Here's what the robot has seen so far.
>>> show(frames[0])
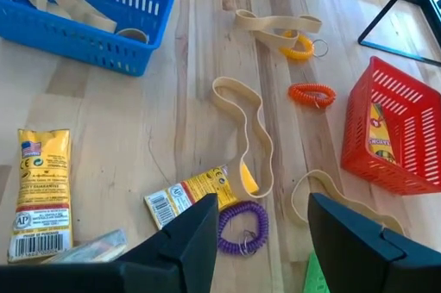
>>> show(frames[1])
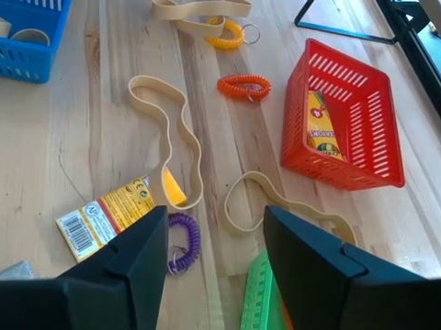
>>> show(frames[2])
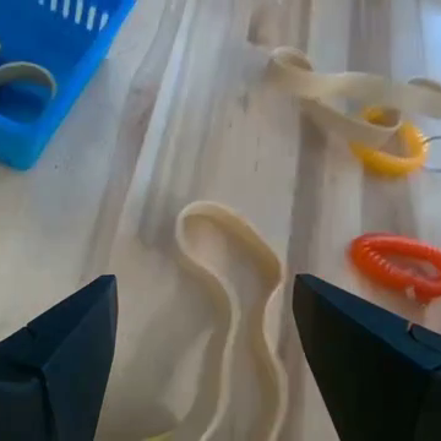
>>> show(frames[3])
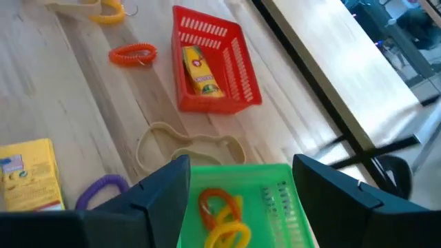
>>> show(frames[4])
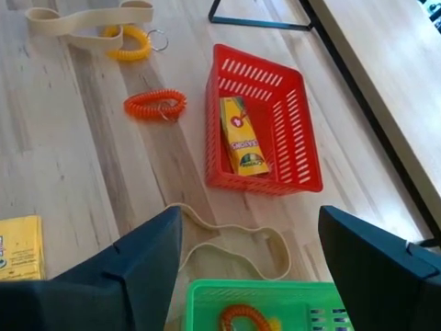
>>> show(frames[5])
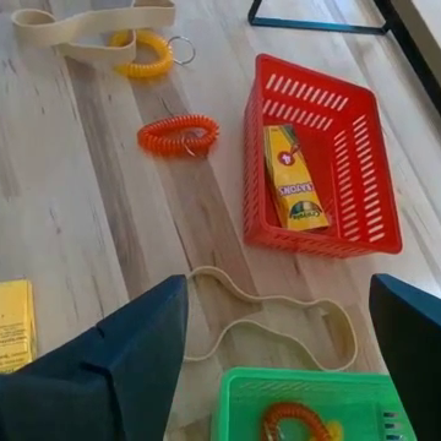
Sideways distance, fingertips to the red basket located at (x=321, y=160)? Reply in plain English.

The TCP must translate sideways to align with the red basket located at (x=321, y=160), by 5.6 cm to the right.

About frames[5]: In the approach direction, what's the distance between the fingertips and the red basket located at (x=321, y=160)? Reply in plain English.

The fingertips would come level with the red basket located at (x=321, y=160) after a forward move of 27.1 cm.

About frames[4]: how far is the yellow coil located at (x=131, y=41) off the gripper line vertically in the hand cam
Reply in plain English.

Measured in the wrist cam image, the yellow coil located at (x=131, y=41)'s vertical distance from the end effector's aim line is 6.9 cm up.

